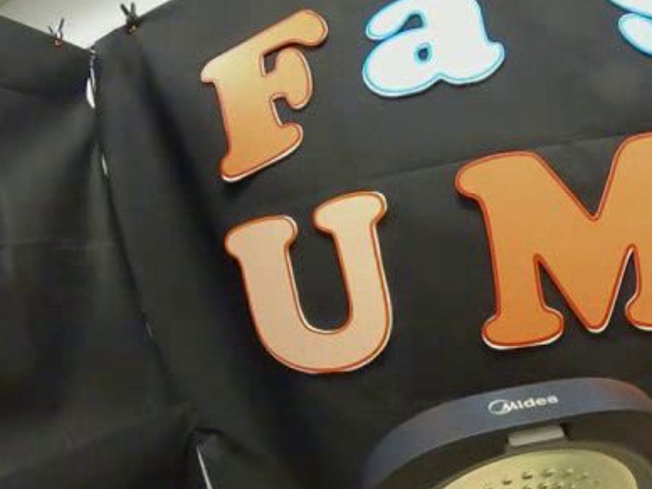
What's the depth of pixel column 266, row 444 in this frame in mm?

1005

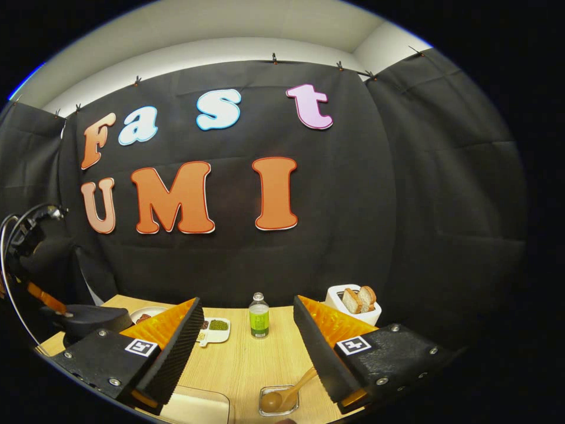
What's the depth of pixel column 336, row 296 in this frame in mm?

497

